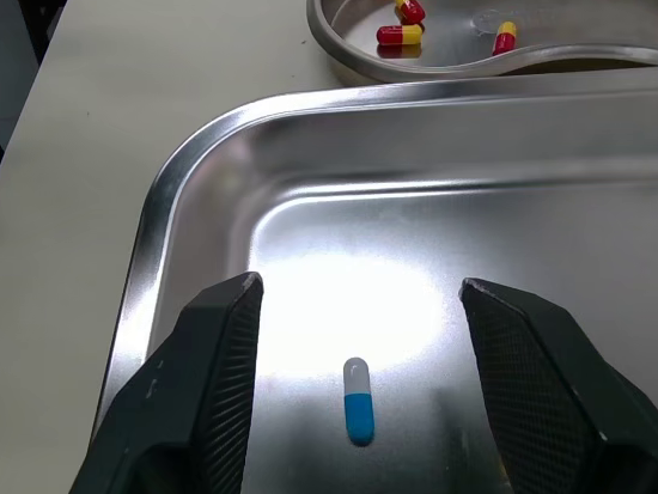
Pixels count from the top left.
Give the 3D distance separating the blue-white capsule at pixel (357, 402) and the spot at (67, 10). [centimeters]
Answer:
approx 25.1 centimeters
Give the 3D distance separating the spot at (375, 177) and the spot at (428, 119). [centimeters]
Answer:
approx 2.6 centimeters
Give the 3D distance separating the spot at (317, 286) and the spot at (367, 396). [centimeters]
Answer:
approx 4.1 centimeters
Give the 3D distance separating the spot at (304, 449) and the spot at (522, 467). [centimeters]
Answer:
approx 6.7 centimeters
